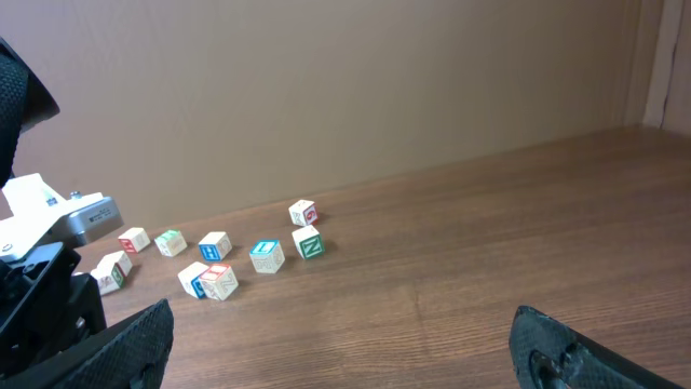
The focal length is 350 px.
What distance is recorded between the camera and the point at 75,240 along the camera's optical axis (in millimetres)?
216

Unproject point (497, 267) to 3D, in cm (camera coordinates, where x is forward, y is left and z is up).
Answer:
(36.7, -16.3, -7.8)

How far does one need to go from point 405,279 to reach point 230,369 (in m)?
0.20

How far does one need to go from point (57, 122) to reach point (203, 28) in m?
0.30

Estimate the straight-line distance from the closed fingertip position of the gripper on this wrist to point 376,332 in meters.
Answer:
0.25

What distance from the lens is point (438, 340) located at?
0.30 meters

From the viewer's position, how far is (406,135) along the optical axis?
0.61 metres

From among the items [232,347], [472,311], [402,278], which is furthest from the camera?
[402,278]

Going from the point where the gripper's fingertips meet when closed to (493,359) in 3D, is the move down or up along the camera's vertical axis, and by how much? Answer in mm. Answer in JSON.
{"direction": "down", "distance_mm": 96}

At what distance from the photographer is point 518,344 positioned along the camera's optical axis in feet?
0.30

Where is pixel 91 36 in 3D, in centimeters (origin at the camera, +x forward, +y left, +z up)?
(52.9, 38.4, 24.1)

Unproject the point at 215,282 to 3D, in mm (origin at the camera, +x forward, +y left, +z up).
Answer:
(407, 148, -104)

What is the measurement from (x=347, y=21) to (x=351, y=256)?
0.36m

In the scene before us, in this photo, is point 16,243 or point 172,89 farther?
point 172,89

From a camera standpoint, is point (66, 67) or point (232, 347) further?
point (66, 67)

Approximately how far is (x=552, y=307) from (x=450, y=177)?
11.82 inches

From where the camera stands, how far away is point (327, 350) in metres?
0.32

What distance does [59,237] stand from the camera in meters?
0.21

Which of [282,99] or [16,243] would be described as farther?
[282,99]

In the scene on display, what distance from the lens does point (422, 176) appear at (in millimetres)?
607

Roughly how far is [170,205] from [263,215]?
193 millimetres

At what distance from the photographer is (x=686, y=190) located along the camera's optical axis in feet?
1.37

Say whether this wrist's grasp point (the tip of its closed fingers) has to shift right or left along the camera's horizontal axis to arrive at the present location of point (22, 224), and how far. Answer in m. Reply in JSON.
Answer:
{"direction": "left", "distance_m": 0.191}

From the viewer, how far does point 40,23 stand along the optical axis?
20.44 inches

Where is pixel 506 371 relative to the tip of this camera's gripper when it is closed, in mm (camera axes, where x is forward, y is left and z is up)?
(171, -126, -101)

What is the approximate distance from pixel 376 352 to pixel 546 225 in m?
0.26

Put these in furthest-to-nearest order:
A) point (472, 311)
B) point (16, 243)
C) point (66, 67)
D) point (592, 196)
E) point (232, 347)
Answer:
point (66, 67)
point (592, 196)
point (232, 347)
point (472, 311)
point (16, 243)
